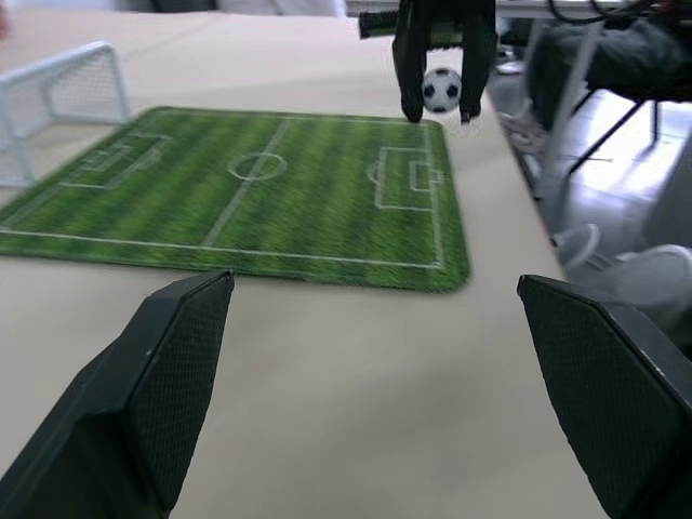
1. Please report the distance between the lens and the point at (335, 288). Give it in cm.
17.5 cm
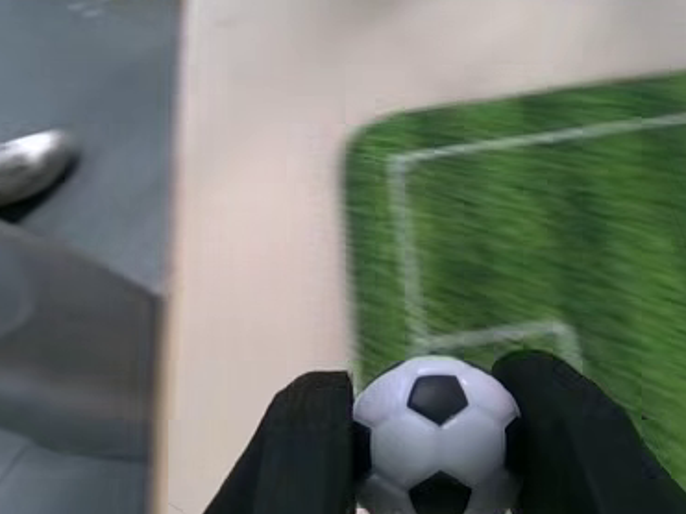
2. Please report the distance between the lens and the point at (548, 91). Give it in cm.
18.2 cm
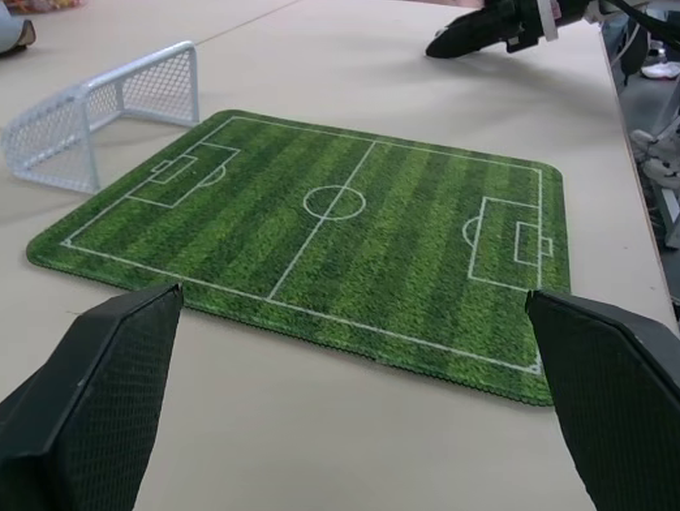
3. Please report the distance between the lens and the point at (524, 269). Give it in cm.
23.3 cm
